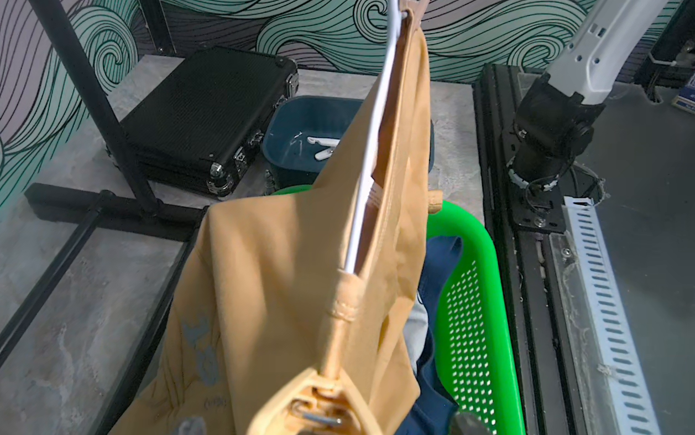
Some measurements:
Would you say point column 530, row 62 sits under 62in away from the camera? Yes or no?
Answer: yes
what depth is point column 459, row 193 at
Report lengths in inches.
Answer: 22.5in
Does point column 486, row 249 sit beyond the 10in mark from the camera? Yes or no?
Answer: yes
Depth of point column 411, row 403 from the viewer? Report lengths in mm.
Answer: 336mm
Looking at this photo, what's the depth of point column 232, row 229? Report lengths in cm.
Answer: 24.7cm
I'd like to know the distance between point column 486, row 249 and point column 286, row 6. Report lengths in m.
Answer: 0.636m
